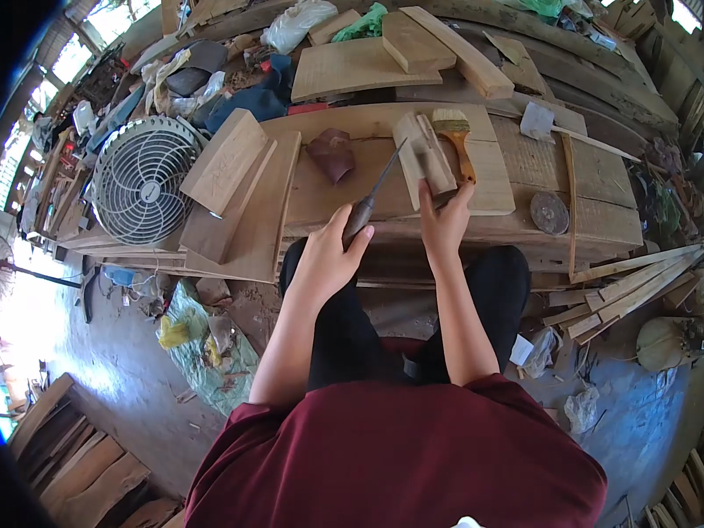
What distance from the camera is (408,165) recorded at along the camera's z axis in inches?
17.01

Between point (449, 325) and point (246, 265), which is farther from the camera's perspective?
point (246, 265)

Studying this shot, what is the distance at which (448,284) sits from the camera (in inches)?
14.63

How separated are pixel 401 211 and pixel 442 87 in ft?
1.057

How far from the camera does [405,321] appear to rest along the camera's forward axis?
1031mm

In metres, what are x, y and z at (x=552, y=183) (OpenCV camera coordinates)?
(0.435, -0.186, 0.457)

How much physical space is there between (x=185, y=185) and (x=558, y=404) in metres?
1.499

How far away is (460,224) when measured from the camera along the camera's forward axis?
369 mm

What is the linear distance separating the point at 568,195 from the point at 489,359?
1.373ft

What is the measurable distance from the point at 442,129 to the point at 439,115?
0.136ft

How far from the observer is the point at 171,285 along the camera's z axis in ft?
4.085

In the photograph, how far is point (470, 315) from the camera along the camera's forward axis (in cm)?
36.7

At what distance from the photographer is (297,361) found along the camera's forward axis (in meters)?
0.325

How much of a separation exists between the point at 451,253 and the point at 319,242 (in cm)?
18.8

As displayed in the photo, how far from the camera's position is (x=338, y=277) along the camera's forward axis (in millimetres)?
331

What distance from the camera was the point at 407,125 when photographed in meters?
0.418

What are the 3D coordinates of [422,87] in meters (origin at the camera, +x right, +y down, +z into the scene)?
(0.141, -0.388, 0.484)

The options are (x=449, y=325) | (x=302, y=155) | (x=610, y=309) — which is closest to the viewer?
(x=449, y=325)

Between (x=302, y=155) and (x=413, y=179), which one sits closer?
(x=413, y=179)

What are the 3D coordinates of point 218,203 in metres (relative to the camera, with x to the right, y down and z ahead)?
(-0.239, -0.107, 0.429)

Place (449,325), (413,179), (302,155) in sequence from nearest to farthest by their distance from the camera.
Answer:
(449,325), (413,179), (302,155)

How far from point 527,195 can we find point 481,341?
32.4 centimetres

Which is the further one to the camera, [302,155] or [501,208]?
[302,155]
